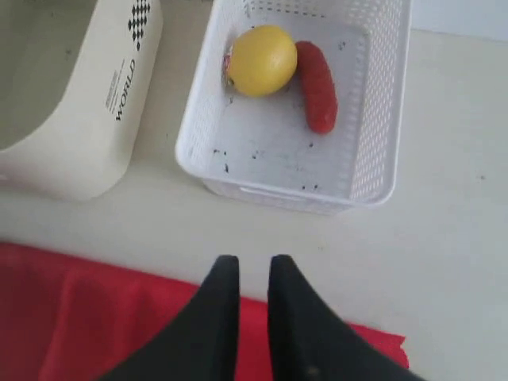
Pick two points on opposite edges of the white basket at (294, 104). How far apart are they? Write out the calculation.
True size ≈ 14.5 cm
Edges: (191, 89), (400, 109)
Apparent size = √((400 − 191)² + (109 − 89)²) = 210 px
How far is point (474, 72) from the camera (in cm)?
37.3
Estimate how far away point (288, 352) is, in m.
0.080
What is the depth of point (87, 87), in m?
0.239
